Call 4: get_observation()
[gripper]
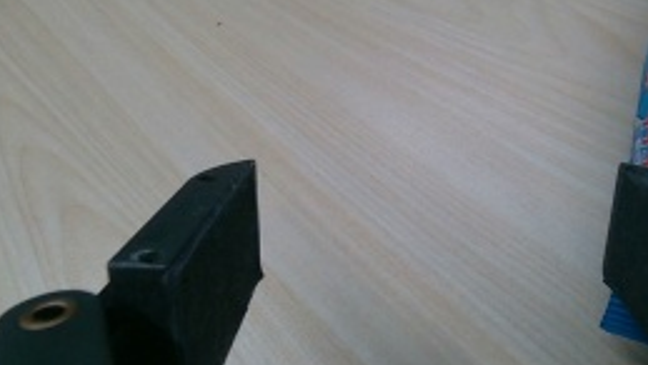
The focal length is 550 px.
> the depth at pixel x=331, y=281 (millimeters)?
159
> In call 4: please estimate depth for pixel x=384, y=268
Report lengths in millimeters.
157
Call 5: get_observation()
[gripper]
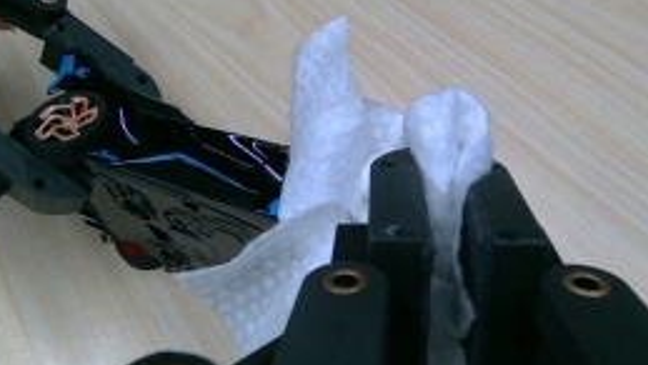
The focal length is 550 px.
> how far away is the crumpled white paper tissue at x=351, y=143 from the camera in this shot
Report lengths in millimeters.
115
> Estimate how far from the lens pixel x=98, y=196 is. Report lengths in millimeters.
164
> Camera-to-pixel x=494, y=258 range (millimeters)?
72
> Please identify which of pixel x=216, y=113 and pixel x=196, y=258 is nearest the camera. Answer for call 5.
pixel x=196, y=258
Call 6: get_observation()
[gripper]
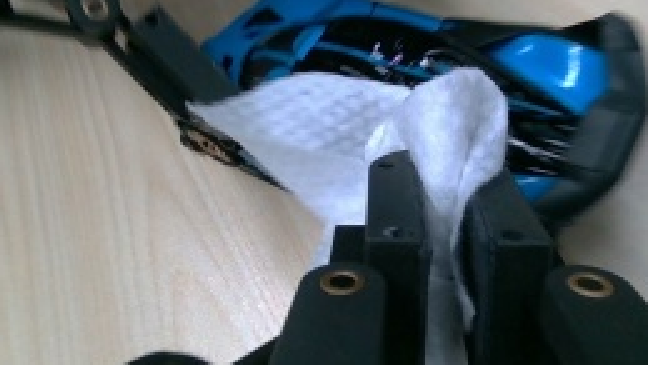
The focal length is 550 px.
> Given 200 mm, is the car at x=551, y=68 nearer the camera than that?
yes
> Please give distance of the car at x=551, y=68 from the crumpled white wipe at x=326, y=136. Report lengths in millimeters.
59
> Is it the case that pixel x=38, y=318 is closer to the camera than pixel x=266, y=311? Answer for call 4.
yes
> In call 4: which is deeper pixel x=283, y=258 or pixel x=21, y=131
pixel x=21, y=131
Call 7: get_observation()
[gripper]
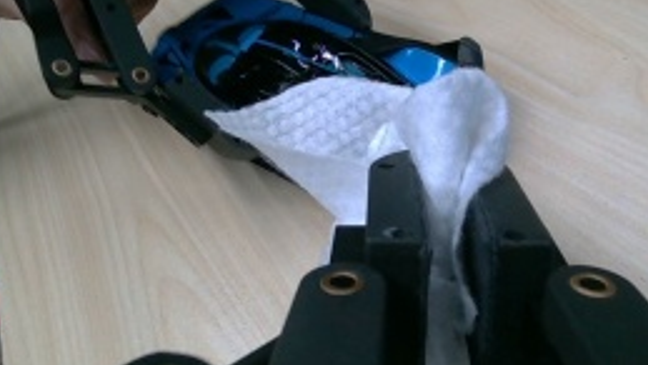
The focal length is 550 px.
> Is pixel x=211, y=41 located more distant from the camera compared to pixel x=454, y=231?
yes
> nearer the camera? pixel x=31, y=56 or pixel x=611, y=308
pixel x=611, y=308
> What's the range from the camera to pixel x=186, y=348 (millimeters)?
194
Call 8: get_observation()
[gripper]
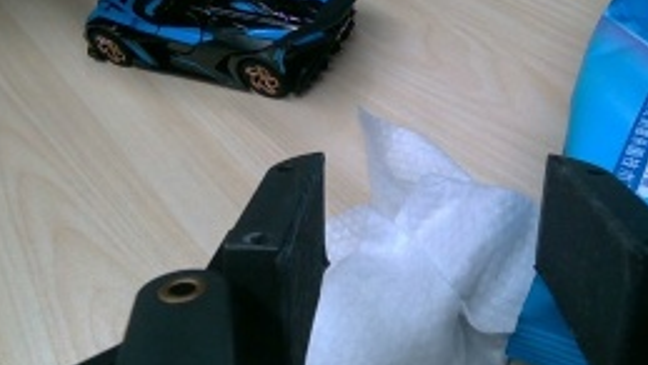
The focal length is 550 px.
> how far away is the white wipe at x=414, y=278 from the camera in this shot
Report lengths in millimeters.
151
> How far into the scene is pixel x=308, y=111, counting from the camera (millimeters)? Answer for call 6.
119
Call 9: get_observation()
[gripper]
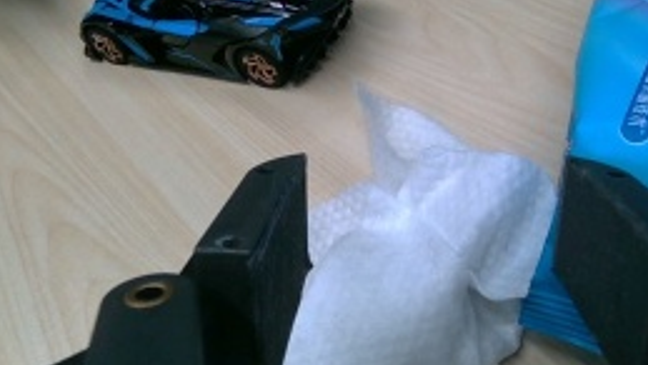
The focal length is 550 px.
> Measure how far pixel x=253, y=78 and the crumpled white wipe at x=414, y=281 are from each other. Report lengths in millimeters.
138
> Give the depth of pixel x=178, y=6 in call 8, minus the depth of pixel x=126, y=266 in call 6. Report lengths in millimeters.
80
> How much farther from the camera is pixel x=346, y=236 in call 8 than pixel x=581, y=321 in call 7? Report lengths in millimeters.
120
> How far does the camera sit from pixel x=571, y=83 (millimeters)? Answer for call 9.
204
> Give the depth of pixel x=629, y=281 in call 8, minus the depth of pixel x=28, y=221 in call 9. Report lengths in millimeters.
-156
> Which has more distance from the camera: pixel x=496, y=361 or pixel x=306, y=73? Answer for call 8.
pixel x=306, y=73
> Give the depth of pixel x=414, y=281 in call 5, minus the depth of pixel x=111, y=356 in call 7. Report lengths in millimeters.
-132
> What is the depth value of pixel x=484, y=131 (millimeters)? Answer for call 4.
178
